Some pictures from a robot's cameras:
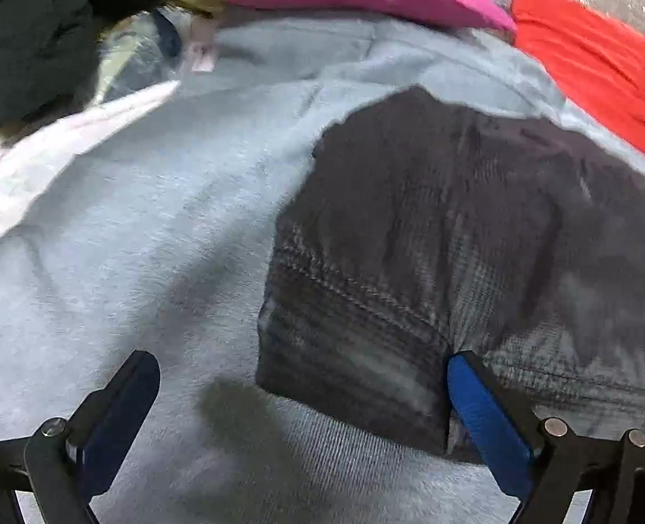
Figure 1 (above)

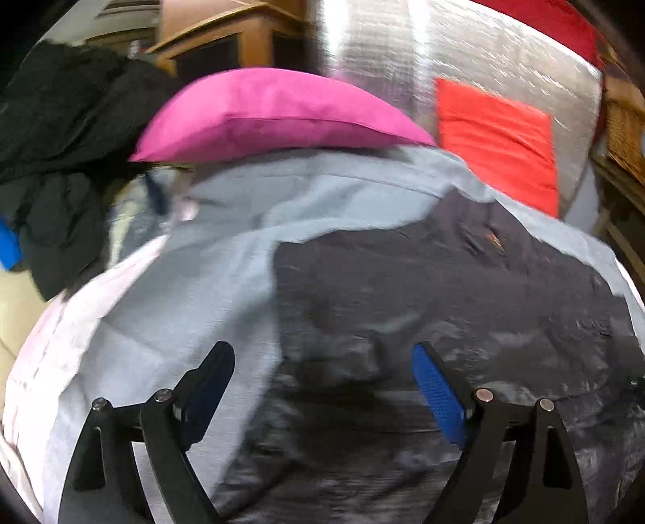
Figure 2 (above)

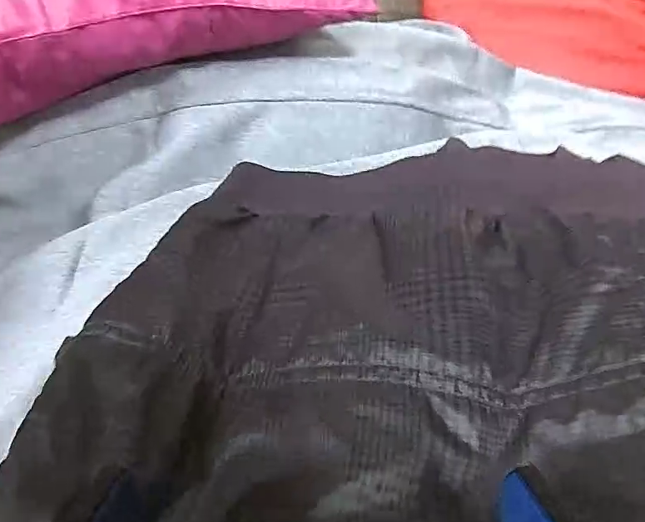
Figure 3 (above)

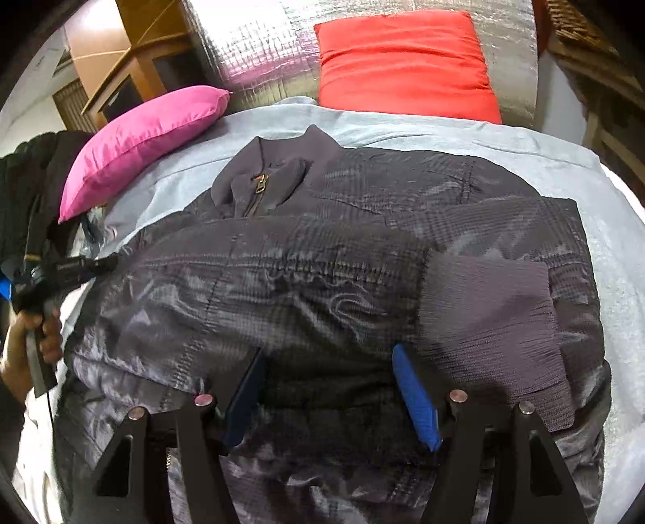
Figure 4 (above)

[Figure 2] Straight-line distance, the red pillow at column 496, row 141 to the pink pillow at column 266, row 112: 60.5 cm.
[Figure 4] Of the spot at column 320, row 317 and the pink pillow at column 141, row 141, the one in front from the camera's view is the spot at column 320, row 317.
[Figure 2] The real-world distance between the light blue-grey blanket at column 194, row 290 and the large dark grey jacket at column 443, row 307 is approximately 24.4 cm.
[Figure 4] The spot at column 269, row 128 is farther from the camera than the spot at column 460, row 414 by 26.3 cm.
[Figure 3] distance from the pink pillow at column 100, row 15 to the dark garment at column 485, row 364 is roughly 31.0 cm
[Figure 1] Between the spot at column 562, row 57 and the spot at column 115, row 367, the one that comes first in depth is the spot at column 115, row 367.
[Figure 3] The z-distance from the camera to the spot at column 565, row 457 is 13.3 cm.
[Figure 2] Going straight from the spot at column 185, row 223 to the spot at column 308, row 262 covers 27.1 cm.
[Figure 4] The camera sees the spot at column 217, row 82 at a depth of 56.9 cm.
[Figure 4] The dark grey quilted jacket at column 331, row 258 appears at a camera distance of 12.7 cm.
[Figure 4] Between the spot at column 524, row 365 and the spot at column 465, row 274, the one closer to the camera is the spot at column 524, row 365.
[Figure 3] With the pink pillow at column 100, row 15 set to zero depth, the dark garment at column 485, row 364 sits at -12.2 cm.
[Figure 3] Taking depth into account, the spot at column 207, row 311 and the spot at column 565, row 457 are 14.5 cm apart.
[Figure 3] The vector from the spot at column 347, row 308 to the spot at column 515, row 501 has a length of 11.1 cm.
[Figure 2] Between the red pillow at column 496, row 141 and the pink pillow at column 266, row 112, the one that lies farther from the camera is the red pillow.
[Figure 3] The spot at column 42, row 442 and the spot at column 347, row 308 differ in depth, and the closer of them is the spot at column 42, row 442.
